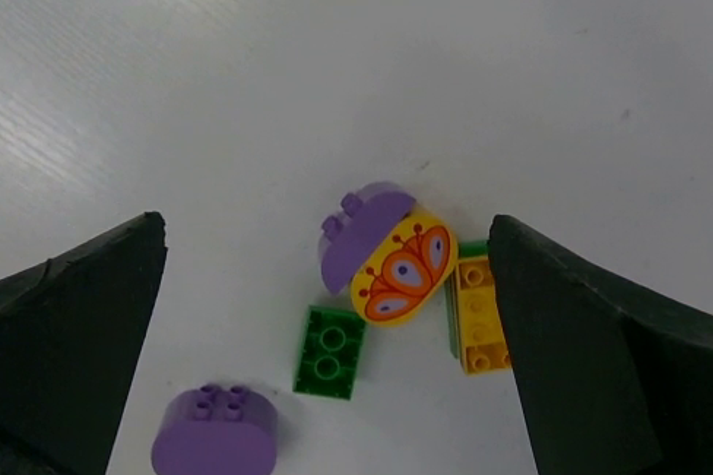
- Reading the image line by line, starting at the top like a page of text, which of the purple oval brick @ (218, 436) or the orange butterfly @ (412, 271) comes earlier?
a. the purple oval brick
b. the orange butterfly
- b. the orange butterfly
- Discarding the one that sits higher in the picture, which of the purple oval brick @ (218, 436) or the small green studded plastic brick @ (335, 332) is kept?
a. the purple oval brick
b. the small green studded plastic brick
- a. the purple oval brick
